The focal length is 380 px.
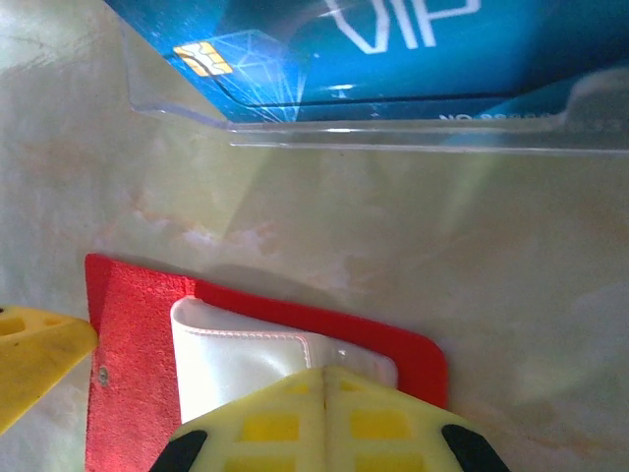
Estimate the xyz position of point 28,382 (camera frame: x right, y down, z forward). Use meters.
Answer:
(-0.117, 0.059, 0.153)

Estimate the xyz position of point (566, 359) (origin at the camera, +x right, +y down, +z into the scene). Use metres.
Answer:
(0.047, 0.023, 0.071)

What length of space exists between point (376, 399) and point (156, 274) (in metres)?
0.097

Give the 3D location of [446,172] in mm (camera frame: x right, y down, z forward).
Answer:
(27, -13, 79)

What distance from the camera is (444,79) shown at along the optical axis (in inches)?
2.39

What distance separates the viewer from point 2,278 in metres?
0.239

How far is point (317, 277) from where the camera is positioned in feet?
0.332

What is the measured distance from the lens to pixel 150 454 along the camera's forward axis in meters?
0.153

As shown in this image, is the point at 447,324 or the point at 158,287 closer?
the point at 447,324

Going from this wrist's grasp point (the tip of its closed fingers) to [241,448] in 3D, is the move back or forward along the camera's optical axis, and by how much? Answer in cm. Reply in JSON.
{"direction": "back", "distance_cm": 3.4}

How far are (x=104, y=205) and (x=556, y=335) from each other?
16.2 cm

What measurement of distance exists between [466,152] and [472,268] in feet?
0.078

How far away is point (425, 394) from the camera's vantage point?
0.086 metres

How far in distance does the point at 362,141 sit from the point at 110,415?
163 mm

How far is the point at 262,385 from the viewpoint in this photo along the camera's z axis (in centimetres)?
10.5

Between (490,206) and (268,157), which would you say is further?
(268,157)

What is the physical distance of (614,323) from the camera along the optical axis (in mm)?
66

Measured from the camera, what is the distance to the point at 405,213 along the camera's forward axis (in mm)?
86

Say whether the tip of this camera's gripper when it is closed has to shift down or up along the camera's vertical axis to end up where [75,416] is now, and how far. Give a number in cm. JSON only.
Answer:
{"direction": "down", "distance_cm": 5.9}

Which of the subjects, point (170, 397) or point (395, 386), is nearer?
point (395, 386)

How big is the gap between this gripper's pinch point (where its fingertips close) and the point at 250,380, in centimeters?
2.5

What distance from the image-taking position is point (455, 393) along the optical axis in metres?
0.084

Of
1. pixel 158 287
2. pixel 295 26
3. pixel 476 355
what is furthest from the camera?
pixel 158 287

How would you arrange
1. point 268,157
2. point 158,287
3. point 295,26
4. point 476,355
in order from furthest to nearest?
point 158,287 > point 268,157 > point 476,355 > point 295,26

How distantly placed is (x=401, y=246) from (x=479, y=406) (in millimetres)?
38

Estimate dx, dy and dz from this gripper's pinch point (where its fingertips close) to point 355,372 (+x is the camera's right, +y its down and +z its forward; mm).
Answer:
(7, -5, -3)

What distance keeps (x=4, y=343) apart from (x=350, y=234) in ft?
0.471
